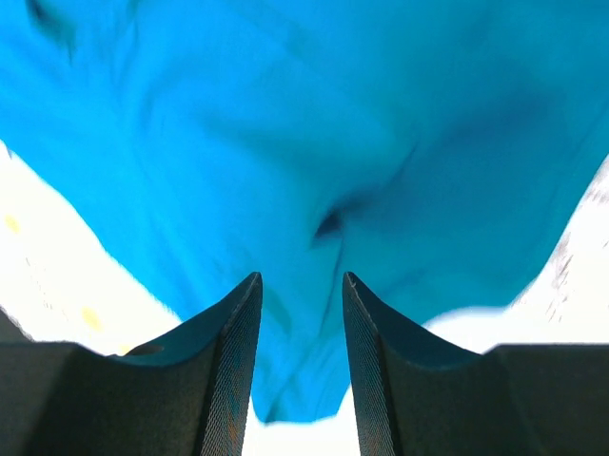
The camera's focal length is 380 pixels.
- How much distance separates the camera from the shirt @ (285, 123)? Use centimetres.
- 18.9 centimetres
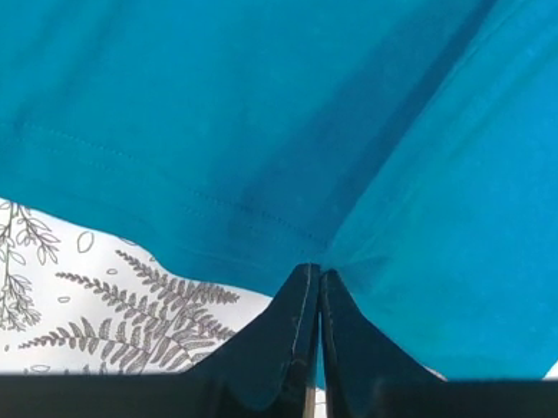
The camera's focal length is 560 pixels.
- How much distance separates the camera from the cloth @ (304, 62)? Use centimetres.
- 17.9 centimetres
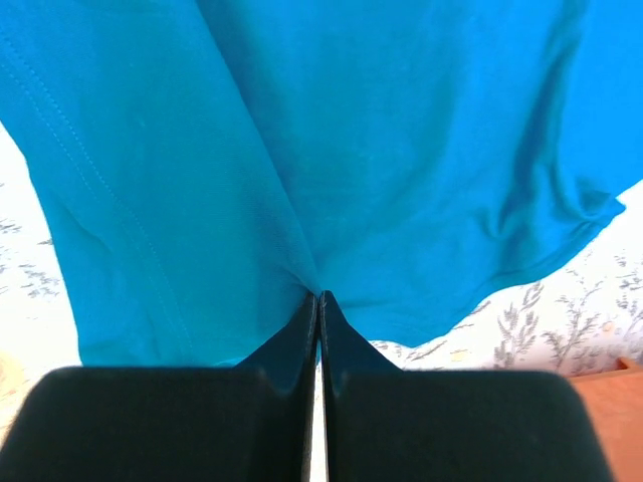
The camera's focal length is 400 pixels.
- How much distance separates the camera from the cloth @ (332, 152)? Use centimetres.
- 20.1 centimetres
